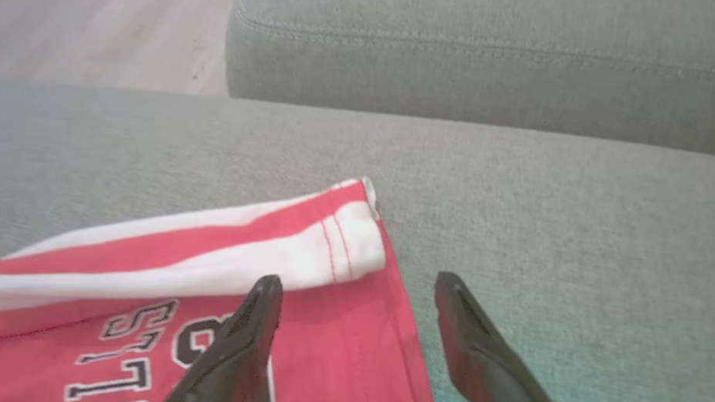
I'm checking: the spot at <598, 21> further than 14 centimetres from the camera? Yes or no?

Yes

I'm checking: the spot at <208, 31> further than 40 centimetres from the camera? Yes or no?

Yes

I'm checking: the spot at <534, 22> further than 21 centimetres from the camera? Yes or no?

Yes

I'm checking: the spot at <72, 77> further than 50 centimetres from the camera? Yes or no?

Yes

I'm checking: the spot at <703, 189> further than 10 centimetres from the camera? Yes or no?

Yes

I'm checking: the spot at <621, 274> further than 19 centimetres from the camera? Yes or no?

No

